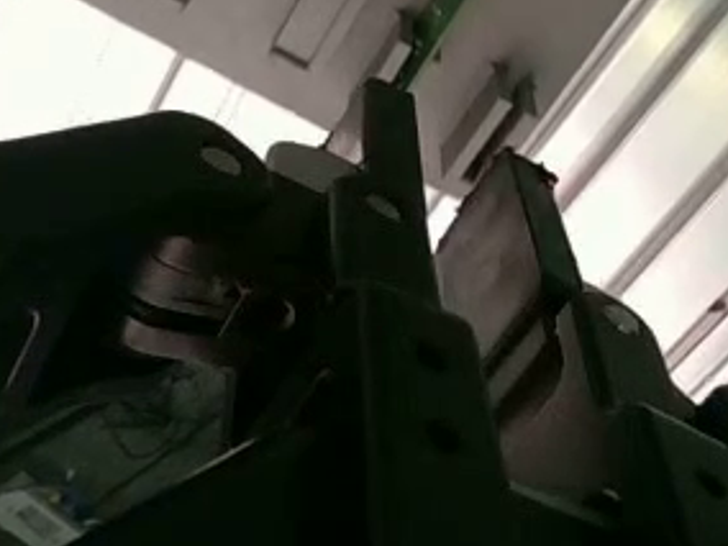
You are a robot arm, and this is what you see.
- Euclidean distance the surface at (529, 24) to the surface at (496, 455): 25.3 cm.
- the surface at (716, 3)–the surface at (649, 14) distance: 2.1 cm.
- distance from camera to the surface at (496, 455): 8.7 cm.
